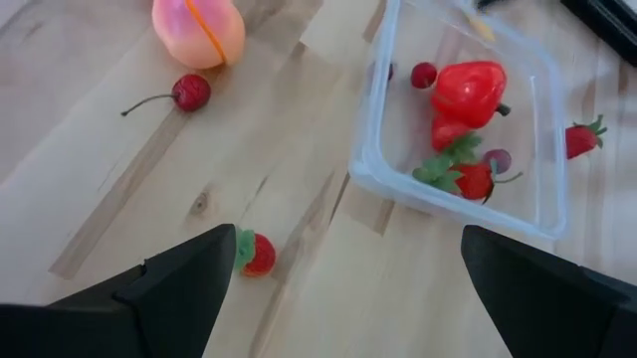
Hit the red fruit at column 423, row 73 sideways toward the nearest side edge of the frame. Which way is that, right or left?

right

When the red fruit at column 423, row 73 and the strawberry at column 582, row 134 are slid together sideways, which edge of the strawberry at column 582, row 134 makes contact, right or left?

left

